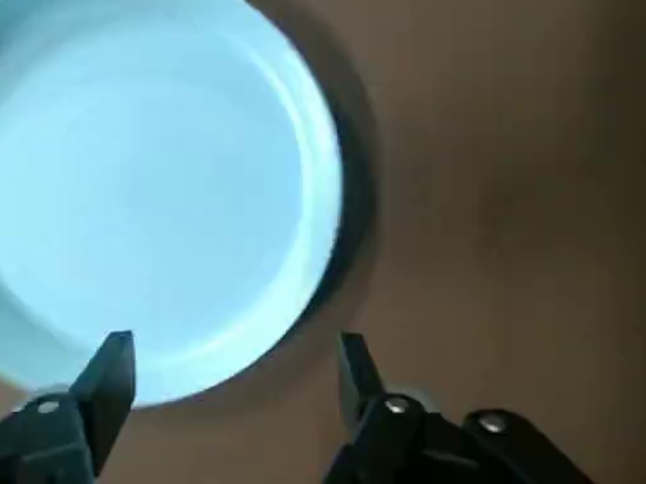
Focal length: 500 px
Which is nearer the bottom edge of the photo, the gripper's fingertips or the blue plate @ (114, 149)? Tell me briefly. The gripper's fingertips are closer to the bottom edge than the blue plate @ (114, 149).
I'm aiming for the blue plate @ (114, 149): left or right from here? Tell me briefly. It's left for the blue plate.
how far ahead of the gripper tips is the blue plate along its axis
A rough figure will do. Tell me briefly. Still 7 cm.
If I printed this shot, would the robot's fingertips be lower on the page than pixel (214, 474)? No.
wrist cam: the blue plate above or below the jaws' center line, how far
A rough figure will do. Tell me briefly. A correction of 6 cm up.
